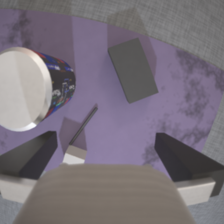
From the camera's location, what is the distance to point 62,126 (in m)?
0.238

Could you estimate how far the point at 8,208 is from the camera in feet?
0.923

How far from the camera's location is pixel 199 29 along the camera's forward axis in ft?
0.693

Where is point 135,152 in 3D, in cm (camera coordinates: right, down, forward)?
(3.8, 6.5, 25.1)

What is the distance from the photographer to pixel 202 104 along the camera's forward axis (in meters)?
0.237

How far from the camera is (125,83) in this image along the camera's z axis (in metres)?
0.200

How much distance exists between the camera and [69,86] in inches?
7.11

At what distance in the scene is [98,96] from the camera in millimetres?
230

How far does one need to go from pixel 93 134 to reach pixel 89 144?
0.018 metres

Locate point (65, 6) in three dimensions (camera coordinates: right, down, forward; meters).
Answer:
(-0.069, -0.157, 0.199)

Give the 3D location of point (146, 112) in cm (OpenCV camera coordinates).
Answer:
(5.1, 0.0, 23.7)

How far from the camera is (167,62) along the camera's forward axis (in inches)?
8.71

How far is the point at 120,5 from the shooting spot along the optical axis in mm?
202
